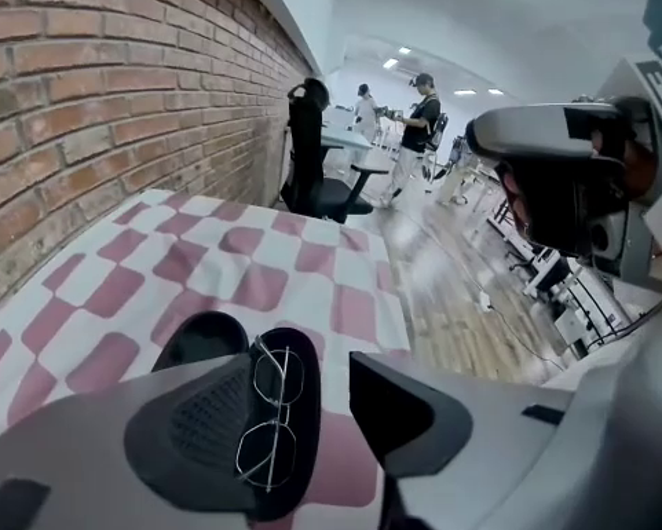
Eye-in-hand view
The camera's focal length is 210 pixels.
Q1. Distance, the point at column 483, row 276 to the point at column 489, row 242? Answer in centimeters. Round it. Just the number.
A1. 104

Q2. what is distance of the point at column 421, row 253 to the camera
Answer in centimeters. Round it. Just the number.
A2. 195

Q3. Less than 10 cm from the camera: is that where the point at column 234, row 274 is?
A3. No.

